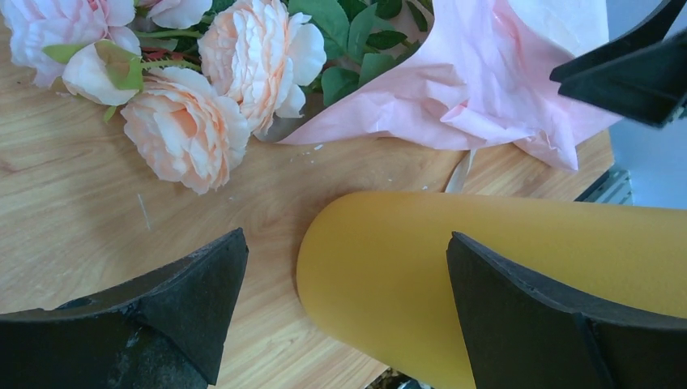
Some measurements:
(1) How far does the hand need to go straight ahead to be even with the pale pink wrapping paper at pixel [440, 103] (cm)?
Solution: Approx. 12.8 cm
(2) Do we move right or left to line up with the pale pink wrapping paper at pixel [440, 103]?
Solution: Right
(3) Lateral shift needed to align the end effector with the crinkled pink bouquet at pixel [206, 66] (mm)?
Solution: Left 77 mm
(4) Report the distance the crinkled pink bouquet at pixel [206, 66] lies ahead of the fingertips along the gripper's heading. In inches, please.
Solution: Approx. 3.7 in
